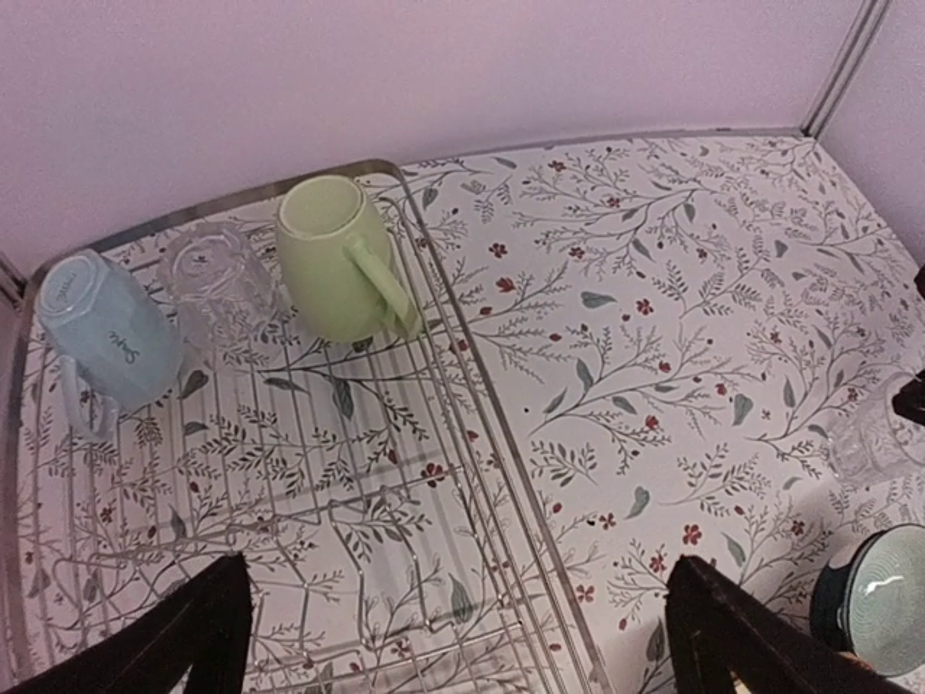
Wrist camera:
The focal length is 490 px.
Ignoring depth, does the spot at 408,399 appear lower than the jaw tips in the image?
No.

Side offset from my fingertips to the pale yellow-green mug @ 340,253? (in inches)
Relative to the jaws, the side-to-side position of the pale yellow-green mug @ 340,253 is 2.8 inches to the left.

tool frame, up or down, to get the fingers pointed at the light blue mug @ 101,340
In the gripper's own frame, the vertical direction toward the light blue mug @ 101,340 is down.

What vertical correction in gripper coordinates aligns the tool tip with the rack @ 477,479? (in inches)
The up/down move of the end effector in its own frame that lines it up with the rack @ 477,479 is 5.8 inches down.

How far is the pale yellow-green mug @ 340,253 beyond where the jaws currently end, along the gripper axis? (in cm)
In the gripper's forward direction, the gap from the tips to the pale yellow-green mug @ 340,253 measures 21.6 centimeters.

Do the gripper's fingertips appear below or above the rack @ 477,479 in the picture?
The gripper's fingertips appear below the rack @ 477,479 in the picture.

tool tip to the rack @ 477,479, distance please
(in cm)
The gap between the jaw tips and the rack @ 477,479 is about 24.9 centimeters.

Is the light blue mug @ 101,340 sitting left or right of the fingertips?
Relative to the end effector, the light blue mug @ 101,340 falls on the left.

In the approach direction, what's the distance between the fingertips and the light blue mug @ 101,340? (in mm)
The fingertips would draw level with the light blue mug @ 101,340 after a forward move of 168 millimeters.

